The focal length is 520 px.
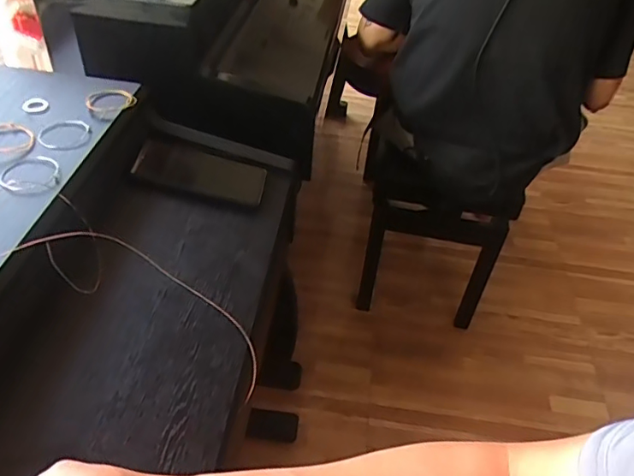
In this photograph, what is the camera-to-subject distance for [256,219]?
64.5cm

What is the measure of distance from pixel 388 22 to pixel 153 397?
103.4cm

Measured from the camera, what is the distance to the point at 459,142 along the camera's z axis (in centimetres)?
113.3

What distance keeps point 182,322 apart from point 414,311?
4.018 ft

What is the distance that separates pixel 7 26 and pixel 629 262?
2.11 meters

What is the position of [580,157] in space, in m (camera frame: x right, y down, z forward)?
(1.313, -0.399, 2.611)

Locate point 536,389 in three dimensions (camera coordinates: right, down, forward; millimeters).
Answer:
(614, 424, 1463)

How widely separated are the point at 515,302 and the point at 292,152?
113.4cm

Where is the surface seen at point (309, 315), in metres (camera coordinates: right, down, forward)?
(-0.023, 0.226, 1.529)

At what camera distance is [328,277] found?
1636 millimetres

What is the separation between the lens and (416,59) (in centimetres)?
108.8

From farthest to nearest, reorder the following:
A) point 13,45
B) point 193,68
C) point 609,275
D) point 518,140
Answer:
point 609,275
point 518,140
point 13,45
point 193,68

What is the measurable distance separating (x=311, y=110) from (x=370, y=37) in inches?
20.66

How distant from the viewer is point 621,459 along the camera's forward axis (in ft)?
0.99

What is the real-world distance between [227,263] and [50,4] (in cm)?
60.9

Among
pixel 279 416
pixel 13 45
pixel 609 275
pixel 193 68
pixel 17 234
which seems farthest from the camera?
pixel 609 275

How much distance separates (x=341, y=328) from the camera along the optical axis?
5.058ft

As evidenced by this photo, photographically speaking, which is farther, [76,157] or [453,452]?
[76,157]

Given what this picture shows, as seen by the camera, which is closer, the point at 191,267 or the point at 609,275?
the point at 191,267

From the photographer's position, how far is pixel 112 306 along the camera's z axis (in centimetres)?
50.9

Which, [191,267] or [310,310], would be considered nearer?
[191,267]

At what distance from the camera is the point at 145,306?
0.52m

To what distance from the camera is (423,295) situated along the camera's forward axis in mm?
1693
